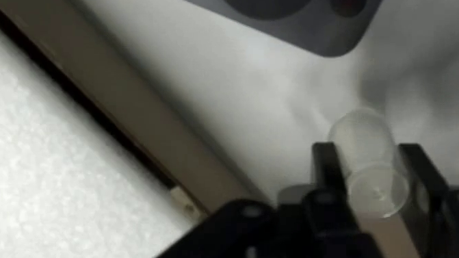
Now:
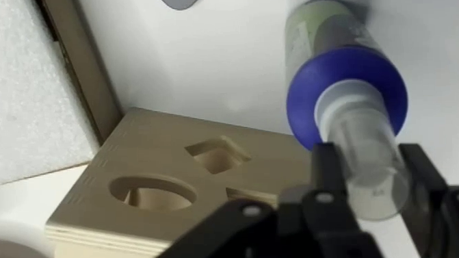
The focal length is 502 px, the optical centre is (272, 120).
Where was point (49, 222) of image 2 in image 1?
out of view
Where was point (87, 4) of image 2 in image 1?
[193, 103]
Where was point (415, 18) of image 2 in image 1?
out of view
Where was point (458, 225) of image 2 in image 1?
on the gripper
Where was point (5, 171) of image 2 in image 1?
out of view
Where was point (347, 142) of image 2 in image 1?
moved
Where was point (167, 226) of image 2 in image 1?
out of view
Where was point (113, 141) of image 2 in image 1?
out of view
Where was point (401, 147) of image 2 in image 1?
on the gripper
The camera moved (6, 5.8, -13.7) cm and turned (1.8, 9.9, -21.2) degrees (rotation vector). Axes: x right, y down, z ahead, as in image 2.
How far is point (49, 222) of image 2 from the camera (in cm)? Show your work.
In image 1: out of view, so can't triangulate
Depth ≈ 23.2 cm
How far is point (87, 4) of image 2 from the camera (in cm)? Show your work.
In image 1: (193, 103)
Lens distortion: small
Corrected for the turn = (193, 103) rotated by (-1.8, -9.9, 21.2) degrees = (112, 73)
Shift in y = 73 − 4 = 69 px
Pixels from centre = 73 − 120 = -47 px
Depth = (focal length × move down − pixels from centre × move ahead) / shift = (502 × 5.8 − (-47) × (-13.7)) / 69 = (2911.6 − 643.9) / 69 = 2267.7 / 69 = 32.9 cm
